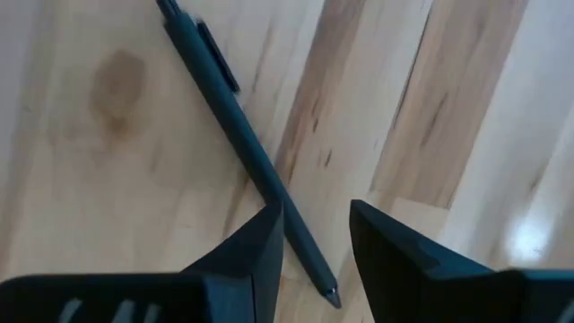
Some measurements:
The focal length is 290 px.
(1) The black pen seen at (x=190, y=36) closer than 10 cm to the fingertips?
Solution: Yes.
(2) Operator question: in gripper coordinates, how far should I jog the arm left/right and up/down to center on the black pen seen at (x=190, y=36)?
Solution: 4.7 cm left, then 6.1 cm up.
